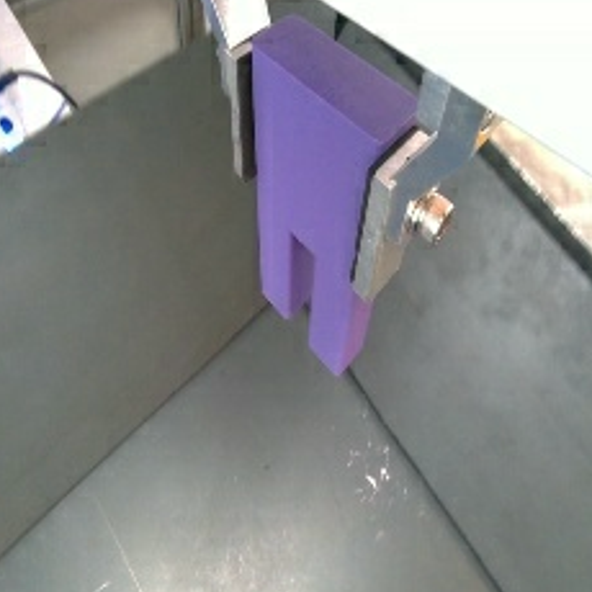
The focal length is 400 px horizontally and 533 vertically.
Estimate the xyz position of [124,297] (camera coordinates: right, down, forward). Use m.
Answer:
(-0.149, 0.001, 0.346)

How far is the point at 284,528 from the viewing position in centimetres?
37.8

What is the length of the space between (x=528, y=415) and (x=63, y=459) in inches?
16.22

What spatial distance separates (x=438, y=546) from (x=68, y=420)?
0.355m

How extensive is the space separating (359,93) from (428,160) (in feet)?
0.101

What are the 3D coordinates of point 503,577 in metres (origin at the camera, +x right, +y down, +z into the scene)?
(0.194, 0.198, 0.379)

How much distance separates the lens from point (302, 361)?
43.6 cm

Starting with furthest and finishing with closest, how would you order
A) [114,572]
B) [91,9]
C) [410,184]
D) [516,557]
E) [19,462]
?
[91,9] > [516,557] > [114,572] > [19,462] > [410,184]

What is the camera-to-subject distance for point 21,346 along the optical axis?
306mm

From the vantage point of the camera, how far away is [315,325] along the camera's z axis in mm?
184

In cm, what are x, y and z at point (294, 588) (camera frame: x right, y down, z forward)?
(-0.1, 19.8, 36.3)

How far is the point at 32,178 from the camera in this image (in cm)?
28.7

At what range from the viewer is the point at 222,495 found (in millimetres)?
379

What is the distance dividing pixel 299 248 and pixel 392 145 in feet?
0.228

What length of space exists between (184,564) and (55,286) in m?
0.210

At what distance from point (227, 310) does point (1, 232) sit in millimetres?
199

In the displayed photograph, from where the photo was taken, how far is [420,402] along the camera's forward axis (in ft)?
1.317

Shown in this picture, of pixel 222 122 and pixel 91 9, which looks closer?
pixel 222 122

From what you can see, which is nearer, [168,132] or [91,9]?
[168,132]

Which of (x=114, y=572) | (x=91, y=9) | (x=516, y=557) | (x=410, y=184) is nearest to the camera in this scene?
(x=410, y=184)

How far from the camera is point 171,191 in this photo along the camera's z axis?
13.84 inches

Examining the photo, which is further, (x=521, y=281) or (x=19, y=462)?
(x=521, y=281)

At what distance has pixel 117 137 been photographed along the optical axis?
0.315 metres
